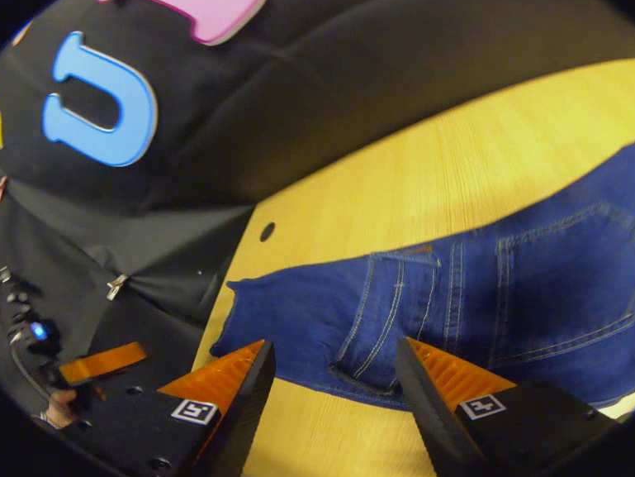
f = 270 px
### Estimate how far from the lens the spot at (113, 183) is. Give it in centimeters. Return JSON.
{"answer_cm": 46.3}

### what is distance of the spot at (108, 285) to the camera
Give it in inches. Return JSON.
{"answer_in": 27.0}

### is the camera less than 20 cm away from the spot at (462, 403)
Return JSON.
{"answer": true}

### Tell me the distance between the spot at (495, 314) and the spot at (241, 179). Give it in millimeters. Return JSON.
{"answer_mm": 489}

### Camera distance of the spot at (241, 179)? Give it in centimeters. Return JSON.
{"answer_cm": 50.0}

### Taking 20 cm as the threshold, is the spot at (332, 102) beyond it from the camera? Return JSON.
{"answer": true}

